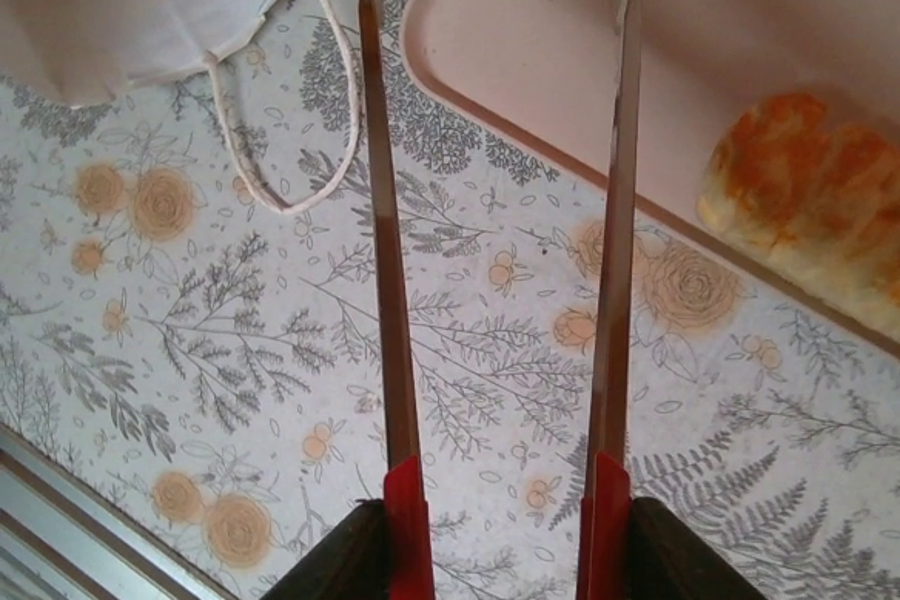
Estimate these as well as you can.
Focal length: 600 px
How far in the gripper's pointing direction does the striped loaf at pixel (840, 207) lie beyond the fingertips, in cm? 14.1 cm in the pointing direction.
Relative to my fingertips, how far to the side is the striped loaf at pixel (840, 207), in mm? Roughly 122 mm to the right for the striped loaf at pixel (840, 207).
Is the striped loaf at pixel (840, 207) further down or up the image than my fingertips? In the image, the striped loaf at pixel (840, 207) appears further up.
